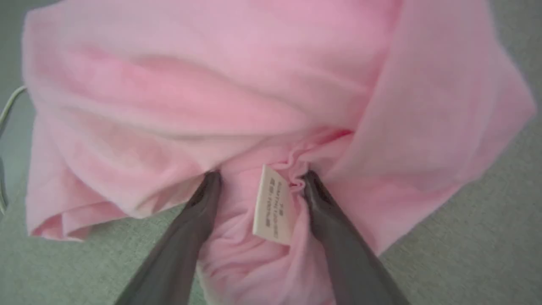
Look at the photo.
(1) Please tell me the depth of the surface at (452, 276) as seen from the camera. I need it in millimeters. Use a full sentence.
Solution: Measured from the camera, the surface at (452, 276) is 110 millimeters away.
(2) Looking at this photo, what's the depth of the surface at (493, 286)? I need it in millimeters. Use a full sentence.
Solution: The estimated depth of the surface at (493, 286) from the camera is 108 millimeters.
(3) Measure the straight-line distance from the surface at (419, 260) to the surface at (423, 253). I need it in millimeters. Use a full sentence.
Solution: Taking depth into account, the surface at (419, 260) and the surface at (423, 253) are 4 millimeters apart.
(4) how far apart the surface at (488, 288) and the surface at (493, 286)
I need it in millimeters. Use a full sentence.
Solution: As the crow flies, the surface at (488, 288) to the surface at (493, 286) is 3 millimeters.
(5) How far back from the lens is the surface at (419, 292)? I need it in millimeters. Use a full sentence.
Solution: Measured from the camera, the surface at (419, 292) is 108 millimeters away.
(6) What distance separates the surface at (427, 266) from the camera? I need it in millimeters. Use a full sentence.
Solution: Looking through the camera, the surface at (427, 266) is about 111 millimeters away.
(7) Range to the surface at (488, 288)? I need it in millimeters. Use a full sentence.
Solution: The surface at (488, 288) lies at roughly 108 millimeters from the camera.
